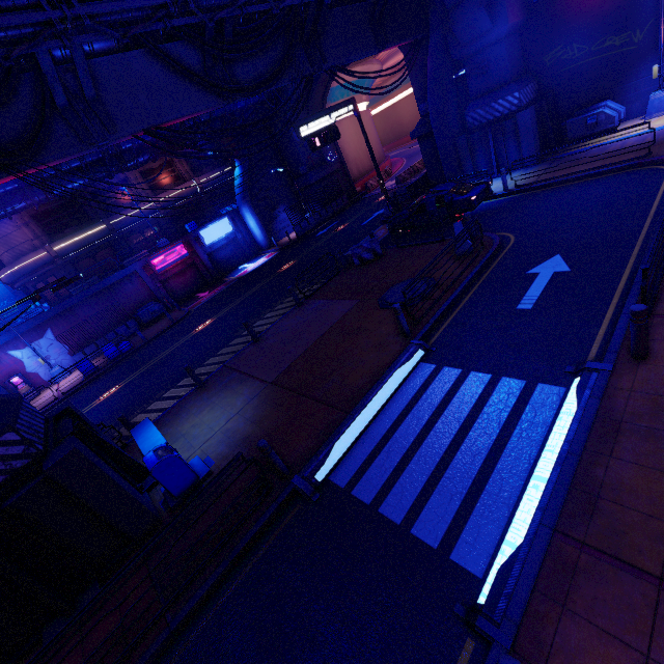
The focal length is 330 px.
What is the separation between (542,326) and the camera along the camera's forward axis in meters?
7.93

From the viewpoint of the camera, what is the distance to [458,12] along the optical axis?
16.1 metres

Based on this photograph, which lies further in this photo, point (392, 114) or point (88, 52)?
point (392, 114)

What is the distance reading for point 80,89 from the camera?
31.6 ft

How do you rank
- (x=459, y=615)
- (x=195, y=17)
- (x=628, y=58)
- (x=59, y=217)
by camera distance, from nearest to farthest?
1. (x=459, y=615)
2. (x=195, y=17)
3. (x=628, y=58)
4. (x=59, y=217)

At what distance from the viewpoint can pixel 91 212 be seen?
101 ft

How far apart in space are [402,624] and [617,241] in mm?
10858

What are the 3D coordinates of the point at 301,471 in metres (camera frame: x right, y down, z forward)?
(-0.66, 3.02, 7.18)

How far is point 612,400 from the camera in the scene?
217 inches

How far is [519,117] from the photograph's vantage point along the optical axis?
17.1 meters

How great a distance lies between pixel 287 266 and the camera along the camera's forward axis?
24.5m

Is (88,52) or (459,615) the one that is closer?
(459,615)

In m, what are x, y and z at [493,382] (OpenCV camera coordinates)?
(3.48, 1.09, 7.17)

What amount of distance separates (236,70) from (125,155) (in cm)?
1547

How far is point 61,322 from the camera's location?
25469 mm

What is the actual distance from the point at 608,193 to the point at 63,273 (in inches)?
1507

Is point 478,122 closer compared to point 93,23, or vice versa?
point 93,23

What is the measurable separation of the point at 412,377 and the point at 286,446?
11.7 ft

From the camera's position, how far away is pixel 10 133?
8.80 meters

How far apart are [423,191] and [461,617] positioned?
25.1 m

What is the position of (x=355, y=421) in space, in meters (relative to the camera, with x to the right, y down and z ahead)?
(0.55, 2.10, 7.77)

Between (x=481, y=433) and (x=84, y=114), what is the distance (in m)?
13.5

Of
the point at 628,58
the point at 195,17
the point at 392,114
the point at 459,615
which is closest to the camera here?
the point at 459,615
